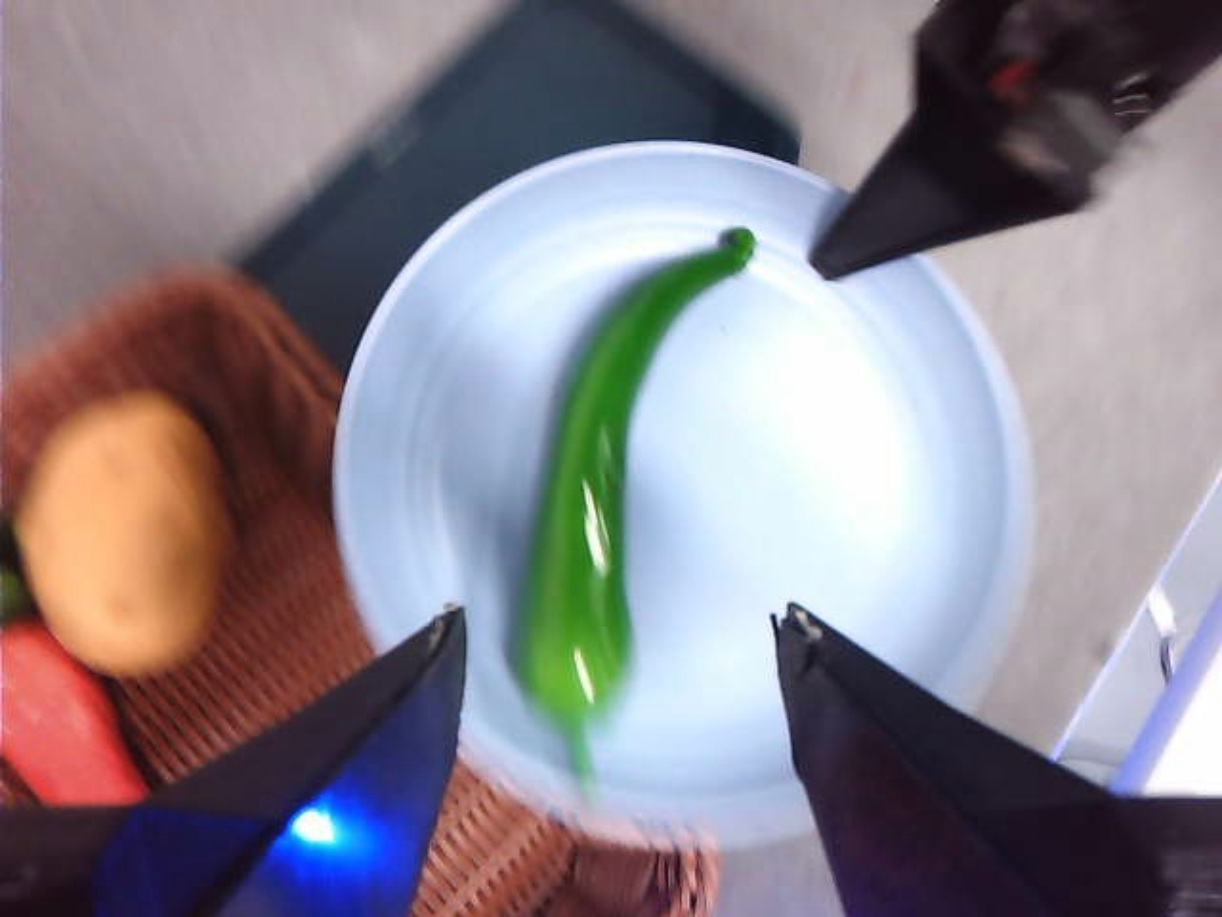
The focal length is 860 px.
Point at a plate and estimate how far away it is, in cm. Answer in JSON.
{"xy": [829, 440], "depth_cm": 28.7}
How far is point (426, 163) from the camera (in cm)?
40.4
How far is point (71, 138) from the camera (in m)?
0.39
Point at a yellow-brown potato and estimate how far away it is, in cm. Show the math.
Position in the image: (125, 530)
Edge pixels: (93, 401), (160, 668)
Span in pixels = √((160 − 93)² + (668 − 401)²) = 275 px
Physical span ≈ 9.9 cm
Distance from the camera = focal length × physical span / span in pixels = 860 × 9.9 / 275 = 31.0 cm
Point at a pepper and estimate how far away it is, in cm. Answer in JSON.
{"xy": [579, 610], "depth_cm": 24.4}
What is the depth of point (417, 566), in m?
0.24
